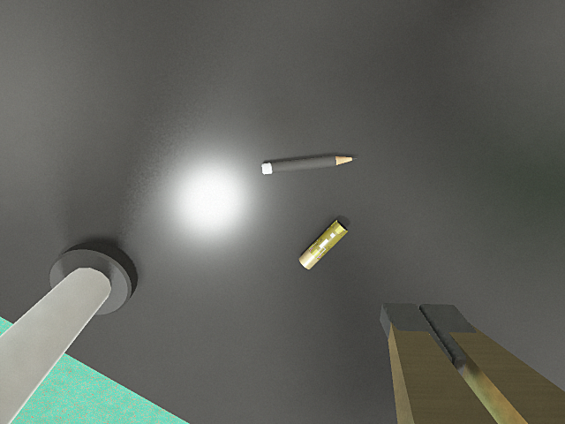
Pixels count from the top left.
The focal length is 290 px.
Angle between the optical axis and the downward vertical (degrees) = 22
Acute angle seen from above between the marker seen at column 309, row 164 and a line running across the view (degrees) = 6
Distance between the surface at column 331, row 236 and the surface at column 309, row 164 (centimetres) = 8.5
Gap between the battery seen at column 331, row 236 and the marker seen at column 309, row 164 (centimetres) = 6.3
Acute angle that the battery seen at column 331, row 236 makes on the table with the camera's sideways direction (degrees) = 49
